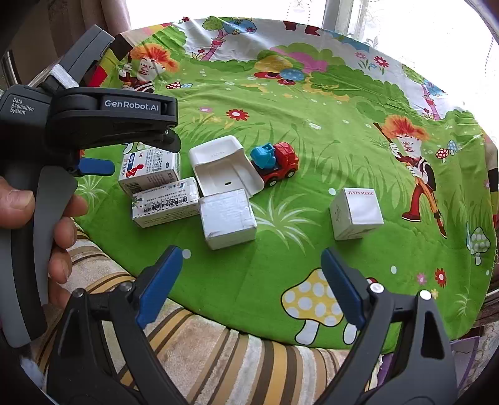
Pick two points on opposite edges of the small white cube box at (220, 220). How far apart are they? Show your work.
Real size ≈ 4.4 cm
Edges: (202, 225), (252, 212)
Apparent size = √((252 − 202)² + (225 − 212)²) = 52 px
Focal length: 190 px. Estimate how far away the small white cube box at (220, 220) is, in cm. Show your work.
Distance from the camera = focal length × real size / apparent size = 190 × 4.4 / 52 = 16.1 cm
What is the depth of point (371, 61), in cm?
33.9
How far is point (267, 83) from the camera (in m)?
0.368
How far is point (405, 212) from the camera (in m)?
0.205
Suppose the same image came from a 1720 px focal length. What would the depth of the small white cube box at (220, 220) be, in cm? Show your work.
Distance from the camera = focal length × real size / apparent size = 1720 × 4.4 / 52 = 145.5 cm
